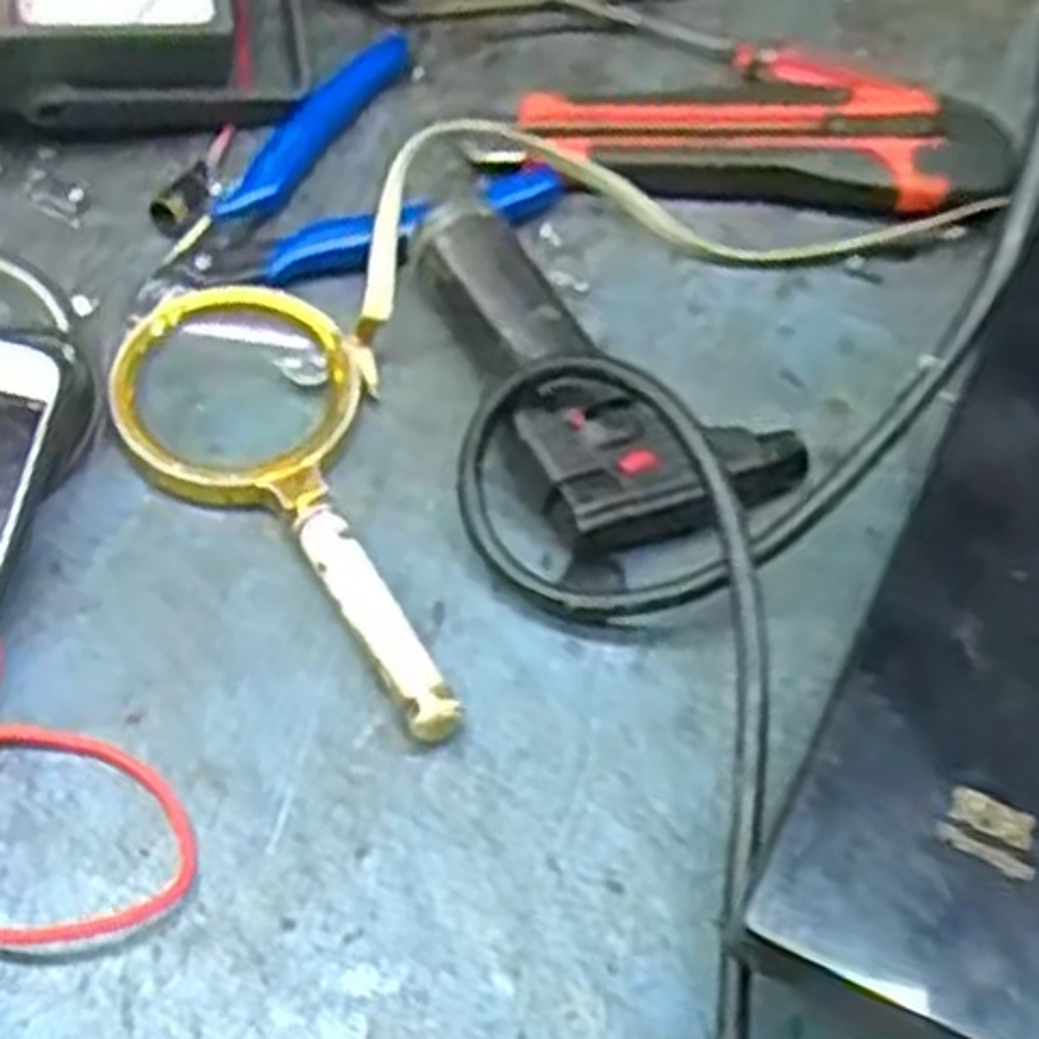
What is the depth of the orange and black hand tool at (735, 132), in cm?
46.4
